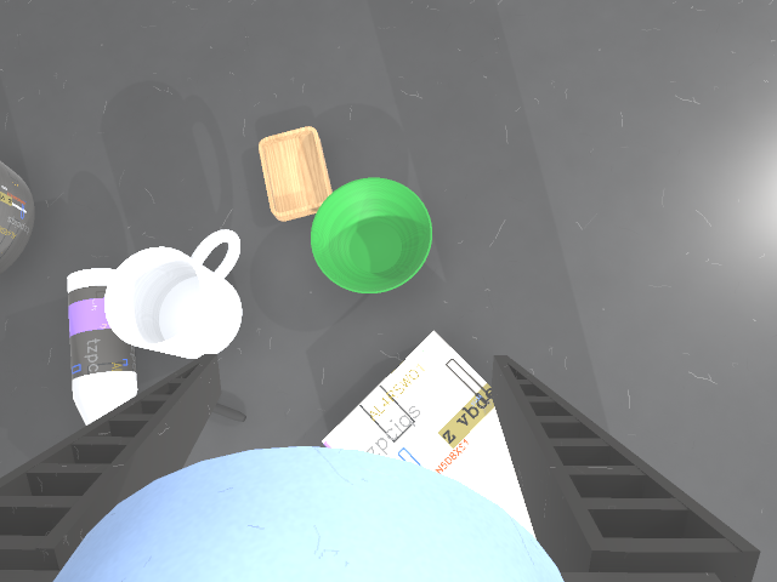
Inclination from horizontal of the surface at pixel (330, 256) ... 54°
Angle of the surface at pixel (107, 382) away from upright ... 54°
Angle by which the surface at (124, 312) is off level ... 90°
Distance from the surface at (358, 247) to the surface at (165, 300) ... 0.177 meters
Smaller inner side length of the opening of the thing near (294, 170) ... 0.049 meters
